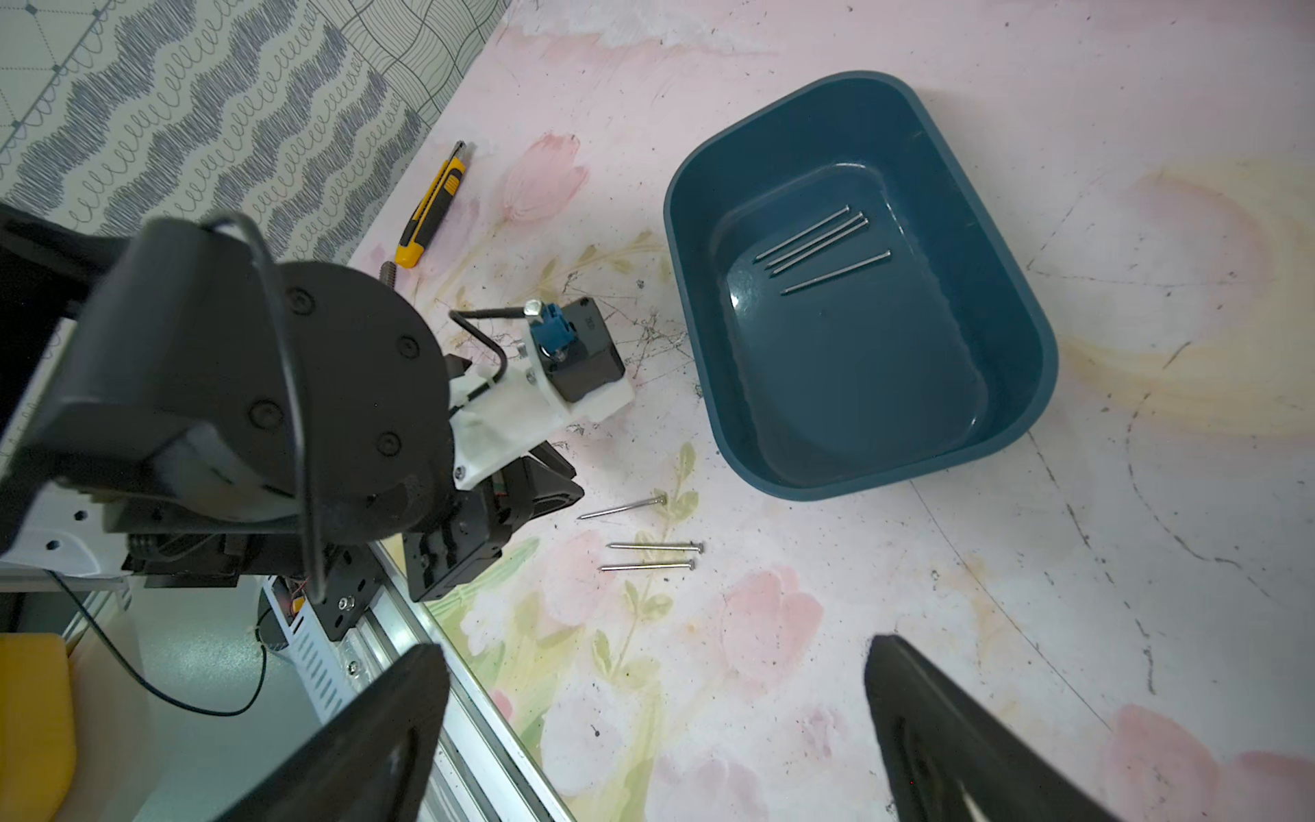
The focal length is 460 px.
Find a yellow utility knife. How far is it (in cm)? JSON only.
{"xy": [431, 209], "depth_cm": 53.5}
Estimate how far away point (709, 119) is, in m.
0.422
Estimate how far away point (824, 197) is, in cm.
34.4
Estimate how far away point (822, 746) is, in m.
0.254
